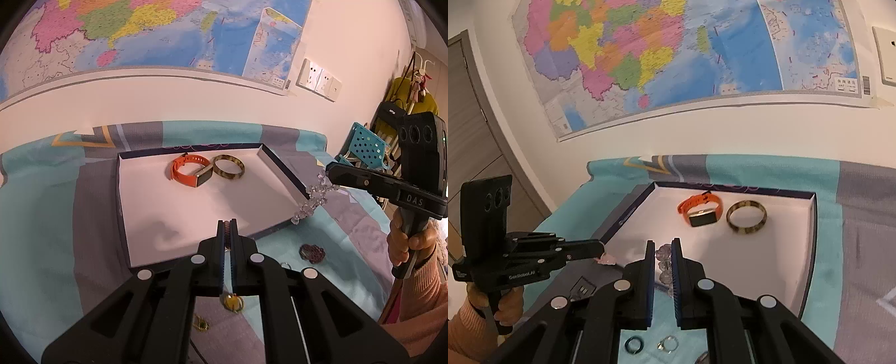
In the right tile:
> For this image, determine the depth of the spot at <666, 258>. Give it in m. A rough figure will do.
0.13 m.
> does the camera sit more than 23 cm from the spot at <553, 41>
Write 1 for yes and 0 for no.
1
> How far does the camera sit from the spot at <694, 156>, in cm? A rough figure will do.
41 cm.
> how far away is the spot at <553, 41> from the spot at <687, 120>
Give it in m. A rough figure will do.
0.47 m.
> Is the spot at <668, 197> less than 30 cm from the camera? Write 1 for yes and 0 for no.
0
